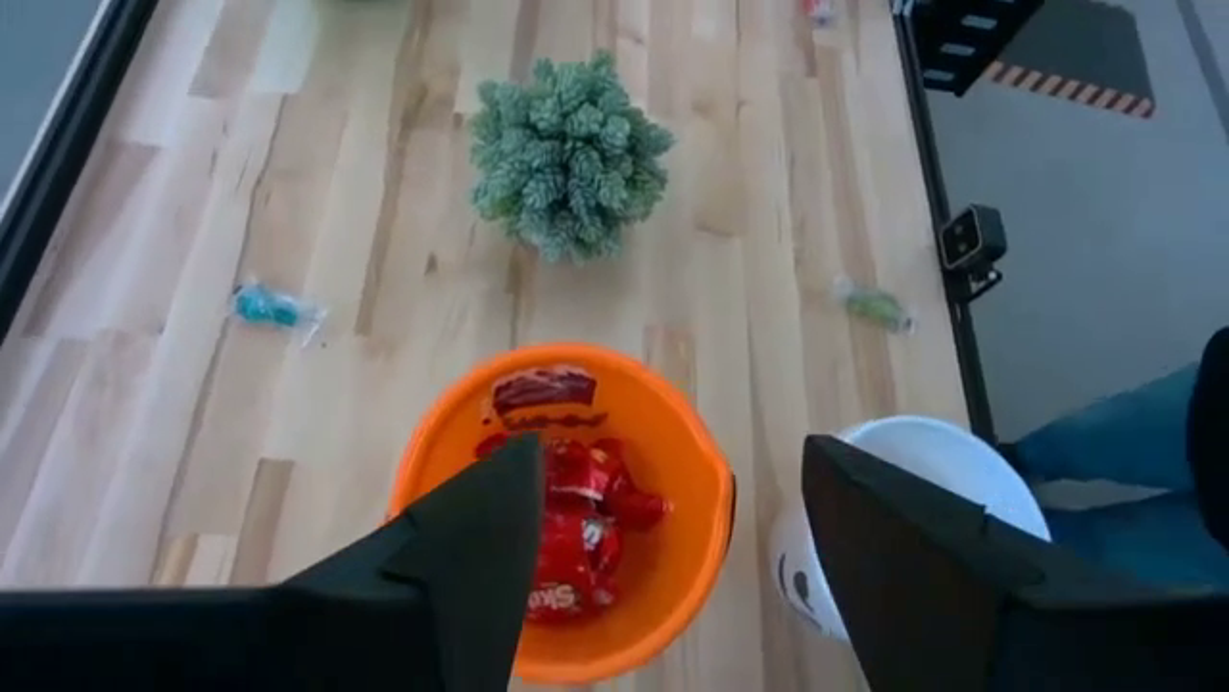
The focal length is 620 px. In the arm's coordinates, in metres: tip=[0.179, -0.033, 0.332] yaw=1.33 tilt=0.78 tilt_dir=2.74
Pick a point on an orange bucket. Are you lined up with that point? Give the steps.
Orange bucket: at (590, 395)
Going straight down, the gripper lands at: (567, 578)
Offset right in the picture ~ 0.008 m
Offset up in the picture ~ 0.102 m
Picture right, in the arm's axes = (cos(yaw), sin(yaw)) = (cos(1.33), sin(1.33)) = (0.238, 0.971)
Picture up, in the arm's axes = (-sin(yaw), cos(yaw)) = (-0.971, 0.238)
Move = offset right * picture right + offset up * picture up = 0.008 * (0.238, 0.971) + 0.102 * (-0.971, 0.238) = (-0.097, 0.032) m
Target = tip + move = (0.179, -0.033) + (-0.097, 0.032) = (0.082, -0.001) m
Length of the move = sqrt((-0.097)**2 + 0.032**2) = 0.102 m
Lined up (within 0.02 m)? 0.102 >= 0.02, so no
